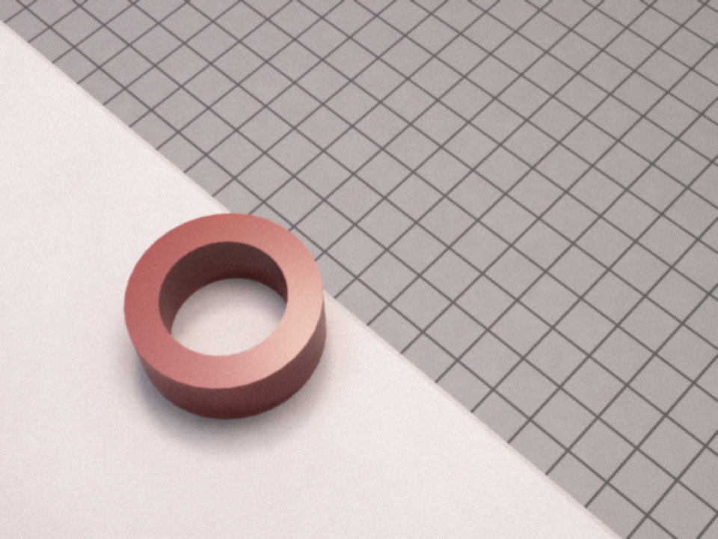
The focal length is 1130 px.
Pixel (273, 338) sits 0.272 meters from the camera.
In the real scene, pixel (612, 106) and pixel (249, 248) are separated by 1.132 meters, point to point.
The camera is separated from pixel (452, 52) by 1.401 meters.
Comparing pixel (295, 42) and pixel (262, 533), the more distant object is pixel (295, 42).
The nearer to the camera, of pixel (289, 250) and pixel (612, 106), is pixel (289, 250).
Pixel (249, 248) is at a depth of 0.288 meters.
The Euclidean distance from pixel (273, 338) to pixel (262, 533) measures 0.046 meters.
